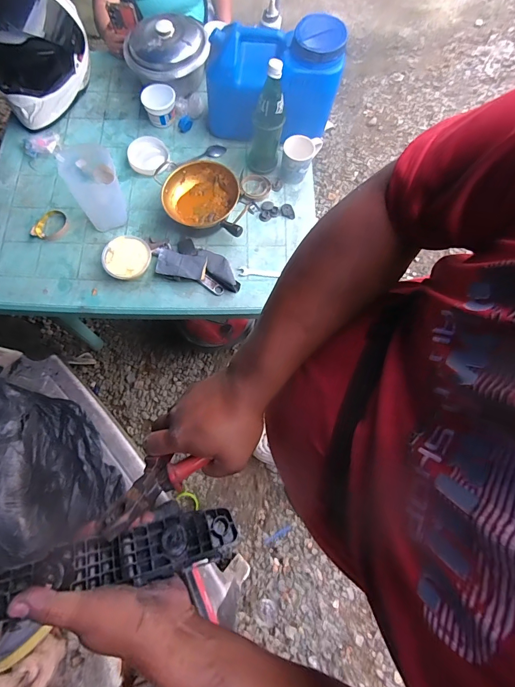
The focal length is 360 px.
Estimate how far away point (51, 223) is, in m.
0.92
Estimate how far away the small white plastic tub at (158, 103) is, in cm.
101.9
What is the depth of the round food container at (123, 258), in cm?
89.1
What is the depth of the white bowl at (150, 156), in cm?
99.4
